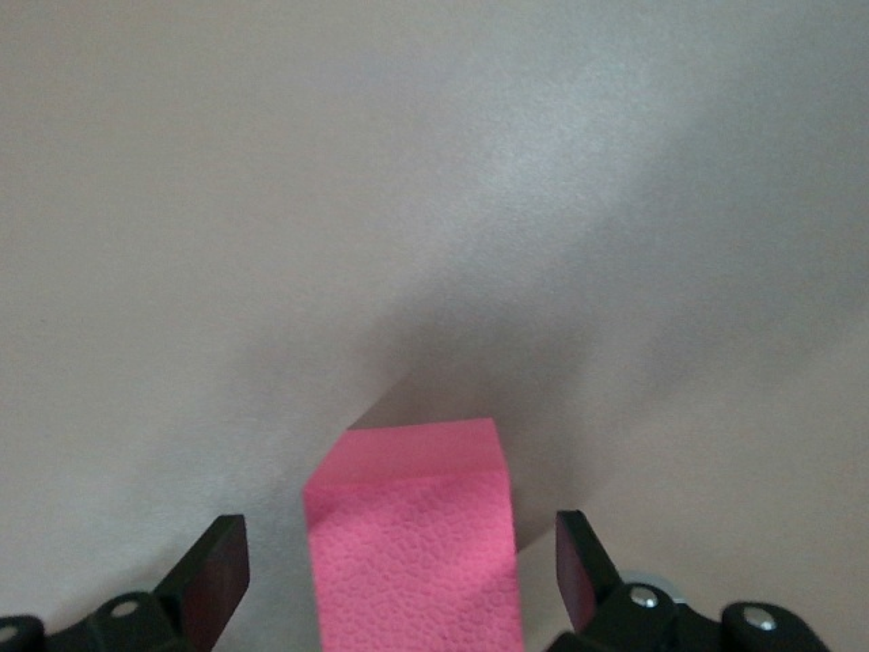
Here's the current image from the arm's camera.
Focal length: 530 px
Operator: What is the separation between the fingertips and the pinkish-red block at (414, 544)?
[A] 16 millimetres
[B] 35 millimetres
Robot: [A]
